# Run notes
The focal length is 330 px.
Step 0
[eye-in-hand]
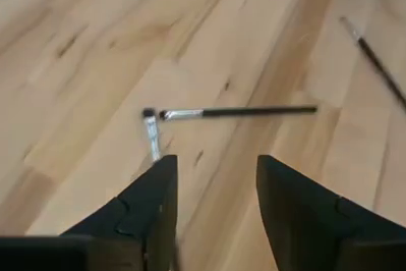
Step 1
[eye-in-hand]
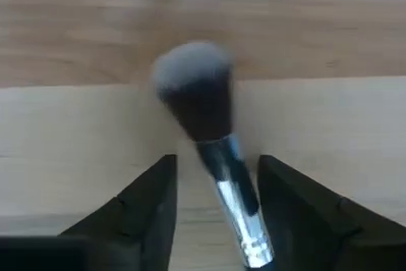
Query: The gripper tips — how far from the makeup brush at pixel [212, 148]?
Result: 1.0 centimetres
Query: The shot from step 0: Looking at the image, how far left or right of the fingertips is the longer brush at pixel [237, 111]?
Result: 3.1 centimetres right
